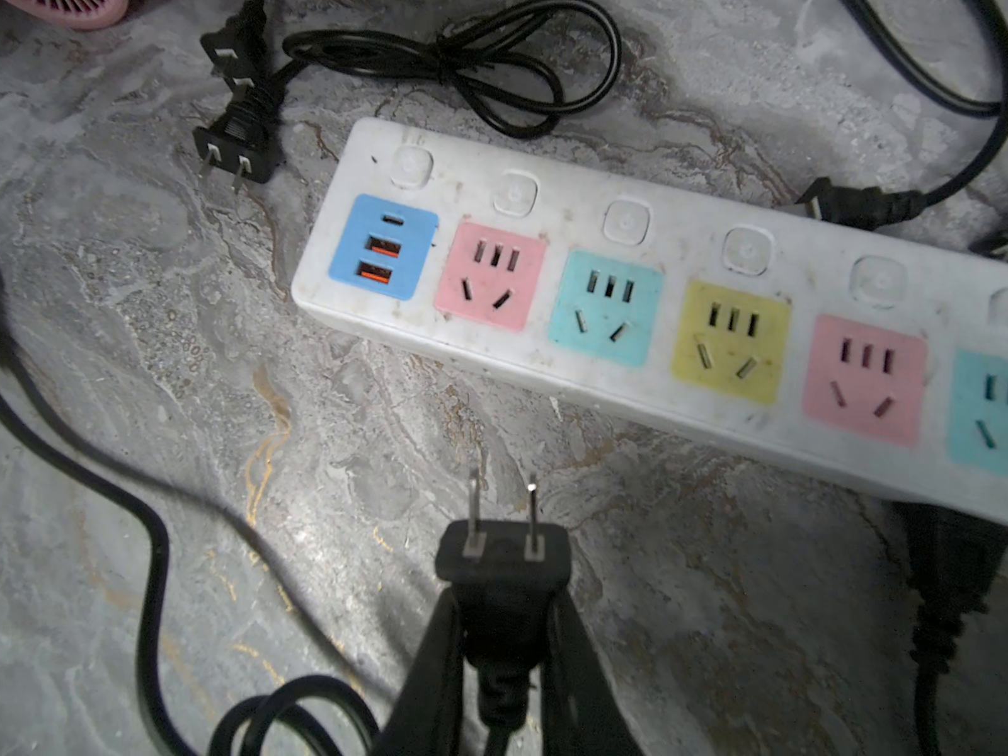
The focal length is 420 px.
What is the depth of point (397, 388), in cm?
17.7
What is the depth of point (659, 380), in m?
0.141
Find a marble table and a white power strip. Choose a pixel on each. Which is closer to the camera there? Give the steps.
Marble table: pixel (116, 523), depth ≈ 17.3 cm
White power strip: pixel (797, 276), depth ≈ 14.5 cm
Comparison: 14.5 < 17.3
Closer: white power strip
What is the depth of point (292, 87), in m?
0.213
